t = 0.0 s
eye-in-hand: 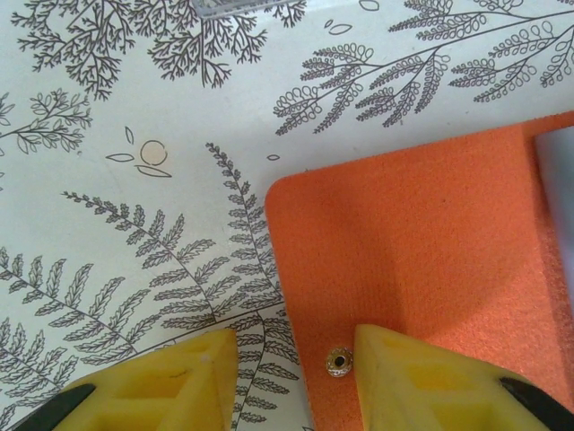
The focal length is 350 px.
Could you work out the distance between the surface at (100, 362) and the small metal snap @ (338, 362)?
Roughly 0.068 metres
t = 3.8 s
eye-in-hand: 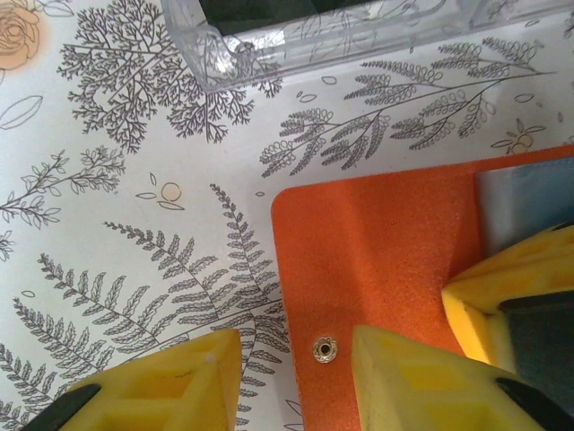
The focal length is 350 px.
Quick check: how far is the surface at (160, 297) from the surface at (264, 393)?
Roughly 0.053 metres
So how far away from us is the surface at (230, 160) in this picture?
Roughly 0.130 metres
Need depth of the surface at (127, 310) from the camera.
Roughly 0.131 metres
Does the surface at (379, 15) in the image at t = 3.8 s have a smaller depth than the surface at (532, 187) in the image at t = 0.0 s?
No
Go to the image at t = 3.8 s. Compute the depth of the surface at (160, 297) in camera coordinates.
Roughly 0.131 metres
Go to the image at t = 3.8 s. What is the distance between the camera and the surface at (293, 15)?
Roughly 0.125 metres
